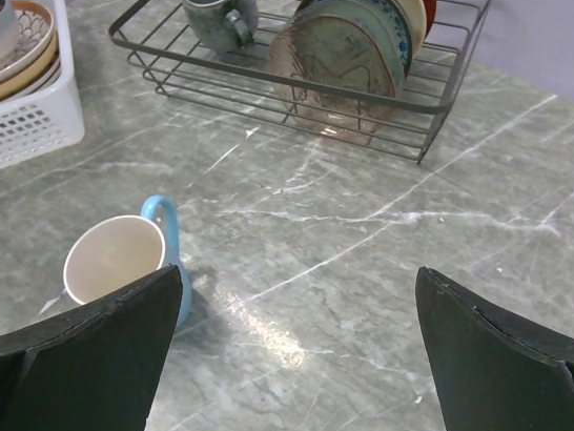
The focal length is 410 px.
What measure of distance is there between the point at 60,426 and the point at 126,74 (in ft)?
2.10

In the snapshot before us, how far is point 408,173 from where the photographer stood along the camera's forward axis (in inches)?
18.59

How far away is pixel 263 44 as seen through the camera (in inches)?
23.62

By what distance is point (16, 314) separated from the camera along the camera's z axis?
435 mm

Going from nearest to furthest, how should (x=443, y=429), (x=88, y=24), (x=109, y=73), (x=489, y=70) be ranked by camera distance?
(x=443, y=429) → (x=489, y=70) → (x=109, y=73) → (x=88, y=24)

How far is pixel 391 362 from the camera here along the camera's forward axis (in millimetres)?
361

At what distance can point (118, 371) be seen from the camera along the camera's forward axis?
0.10 m

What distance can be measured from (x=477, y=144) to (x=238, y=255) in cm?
31.1

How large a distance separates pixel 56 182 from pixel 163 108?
0.17m

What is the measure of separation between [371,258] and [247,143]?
220 millimetres

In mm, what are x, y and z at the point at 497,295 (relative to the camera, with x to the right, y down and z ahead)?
(202, 77, 381)

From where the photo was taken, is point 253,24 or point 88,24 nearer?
point 253,24

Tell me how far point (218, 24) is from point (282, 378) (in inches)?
17.22

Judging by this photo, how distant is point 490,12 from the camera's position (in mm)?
510

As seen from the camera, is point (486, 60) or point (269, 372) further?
point (486, 60)

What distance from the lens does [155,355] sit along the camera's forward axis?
0.13 meters

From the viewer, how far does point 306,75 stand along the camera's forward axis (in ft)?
1.59

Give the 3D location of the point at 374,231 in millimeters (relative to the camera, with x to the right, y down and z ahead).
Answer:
(94, 18, 436)

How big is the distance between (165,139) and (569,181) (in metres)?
0.49

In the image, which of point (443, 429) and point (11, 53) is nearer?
point (443, 429)

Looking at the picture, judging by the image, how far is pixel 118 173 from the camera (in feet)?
1.73

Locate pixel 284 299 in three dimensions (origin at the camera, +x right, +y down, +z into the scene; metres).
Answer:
(-0.002, 0.083, 0.407)

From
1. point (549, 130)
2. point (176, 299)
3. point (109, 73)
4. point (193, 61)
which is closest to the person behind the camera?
point (176, 299)
